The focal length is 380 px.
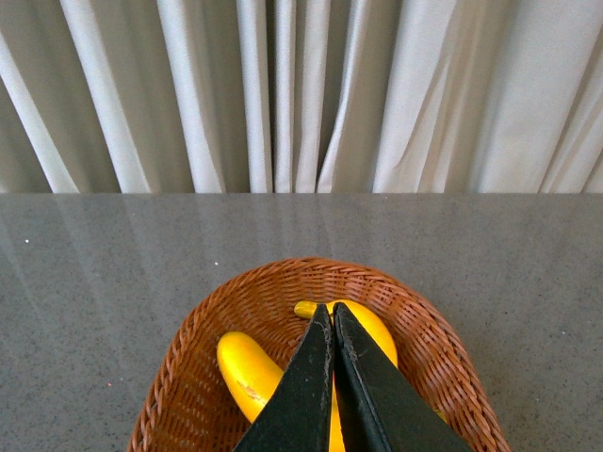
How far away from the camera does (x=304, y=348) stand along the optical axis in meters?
0.079

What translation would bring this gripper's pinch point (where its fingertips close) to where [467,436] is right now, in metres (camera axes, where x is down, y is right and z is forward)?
(0.115, 0.103, 0.147)

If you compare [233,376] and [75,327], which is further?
[75,327]

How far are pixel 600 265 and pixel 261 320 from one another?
1.443ft

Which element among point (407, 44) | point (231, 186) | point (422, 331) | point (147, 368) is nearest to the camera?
point (422, 331)

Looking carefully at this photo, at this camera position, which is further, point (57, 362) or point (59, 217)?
point (59, 217)

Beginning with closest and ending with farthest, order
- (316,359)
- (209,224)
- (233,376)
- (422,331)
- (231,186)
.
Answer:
(316,359) → (233,376) → (422,331) → (209,224) → (231,186)

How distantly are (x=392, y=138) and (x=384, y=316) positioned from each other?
0.322 m

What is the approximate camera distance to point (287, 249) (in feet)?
1.674

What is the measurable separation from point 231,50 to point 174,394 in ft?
1.538

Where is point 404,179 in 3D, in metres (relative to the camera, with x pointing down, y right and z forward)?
(-0.084, 0.170, 0.620)

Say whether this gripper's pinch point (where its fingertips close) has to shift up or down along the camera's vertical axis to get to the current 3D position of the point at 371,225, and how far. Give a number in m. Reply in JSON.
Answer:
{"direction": "up", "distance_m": 0.030}

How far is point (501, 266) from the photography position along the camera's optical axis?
1.561ft

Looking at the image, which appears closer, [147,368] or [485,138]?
[147,368]

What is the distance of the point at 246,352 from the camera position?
0.933 ft

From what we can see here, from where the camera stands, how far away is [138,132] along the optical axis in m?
0.594

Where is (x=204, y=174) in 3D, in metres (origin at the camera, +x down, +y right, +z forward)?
(-0.094, -0.163, 0.631)

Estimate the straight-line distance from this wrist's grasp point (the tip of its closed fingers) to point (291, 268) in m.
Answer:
0.276

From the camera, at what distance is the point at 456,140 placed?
1.947 ft

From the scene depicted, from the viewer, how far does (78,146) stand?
24.81 inches

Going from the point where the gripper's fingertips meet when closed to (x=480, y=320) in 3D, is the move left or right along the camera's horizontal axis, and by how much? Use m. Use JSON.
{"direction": "right", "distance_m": 0.183}

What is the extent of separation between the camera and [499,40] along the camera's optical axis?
0.519 metres

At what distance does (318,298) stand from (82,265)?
1.050 ft

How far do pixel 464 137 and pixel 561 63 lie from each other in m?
0.152

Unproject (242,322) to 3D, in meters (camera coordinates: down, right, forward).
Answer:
(0.088, -0.056, 0.357)

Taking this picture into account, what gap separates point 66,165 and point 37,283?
247 millimetres

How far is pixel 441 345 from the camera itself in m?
0.303
